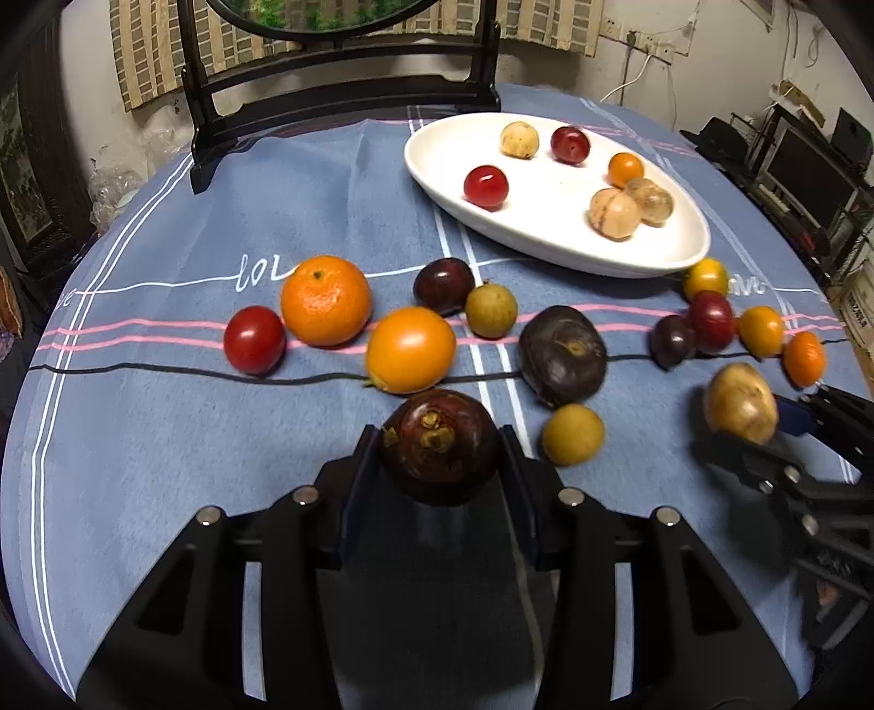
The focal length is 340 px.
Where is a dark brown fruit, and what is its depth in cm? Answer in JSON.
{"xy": [438, 449], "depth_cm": 10.5}
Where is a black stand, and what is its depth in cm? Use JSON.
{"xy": [217, 134], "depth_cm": 27.8}
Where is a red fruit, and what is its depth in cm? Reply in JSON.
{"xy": [256, 331], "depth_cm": 13.6}
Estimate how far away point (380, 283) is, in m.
0.184
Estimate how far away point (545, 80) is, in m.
0.772
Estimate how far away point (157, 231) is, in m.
0.215
